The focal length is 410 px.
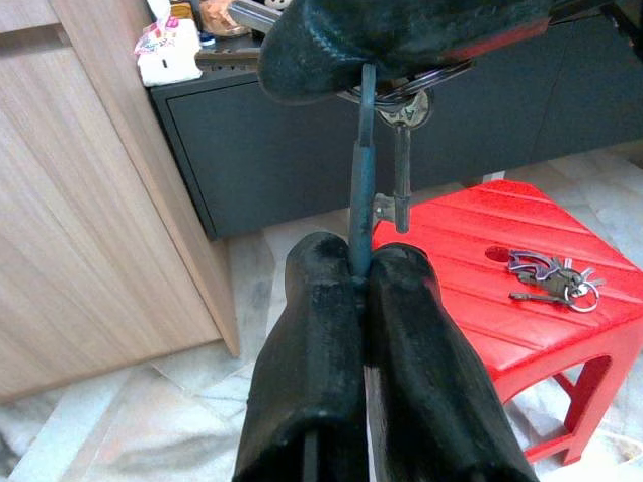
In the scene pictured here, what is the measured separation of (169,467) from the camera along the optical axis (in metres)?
0.794

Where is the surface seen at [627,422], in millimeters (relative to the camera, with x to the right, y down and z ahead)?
(574, 341, 769)

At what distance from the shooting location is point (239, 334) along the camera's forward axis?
0.991 m

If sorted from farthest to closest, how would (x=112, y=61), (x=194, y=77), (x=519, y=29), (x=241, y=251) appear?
1. (x=241, y=251)
2. (x=194, y=77)
3. (x=112, y=61)
4. (x=519, y=29)

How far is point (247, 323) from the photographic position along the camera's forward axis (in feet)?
3.328

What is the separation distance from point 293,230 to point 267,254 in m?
0.115

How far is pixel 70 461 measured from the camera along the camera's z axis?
2.693 feet

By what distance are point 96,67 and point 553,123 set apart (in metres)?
0.906

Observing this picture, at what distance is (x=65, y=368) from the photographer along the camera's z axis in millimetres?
827

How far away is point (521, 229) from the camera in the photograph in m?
0.541

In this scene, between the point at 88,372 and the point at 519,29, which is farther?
the point at 88,372

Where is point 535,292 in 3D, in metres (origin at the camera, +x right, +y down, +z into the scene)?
(0.242, 0.058, 0.464)

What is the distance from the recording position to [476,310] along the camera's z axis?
0.454 meters

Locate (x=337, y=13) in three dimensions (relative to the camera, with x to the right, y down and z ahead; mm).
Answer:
(4, -50, 89)

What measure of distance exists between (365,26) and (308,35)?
0.013m

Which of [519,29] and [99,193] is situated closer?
[519,29]

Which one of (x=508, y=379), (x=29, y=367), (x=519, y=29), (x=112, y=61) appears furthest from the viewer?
(x=29, y=367)

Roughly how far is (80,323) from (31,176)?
321 millimetres

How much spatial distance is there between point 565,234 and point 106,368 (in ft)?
2.879

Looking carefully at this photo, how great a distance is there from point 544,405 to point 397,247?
881 millimetres

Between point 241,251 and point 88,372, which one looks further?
point 241,251

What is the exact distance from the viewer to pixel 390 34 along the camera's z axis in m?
0.088

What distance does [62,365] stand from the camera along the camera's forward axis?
81.7 centimetres
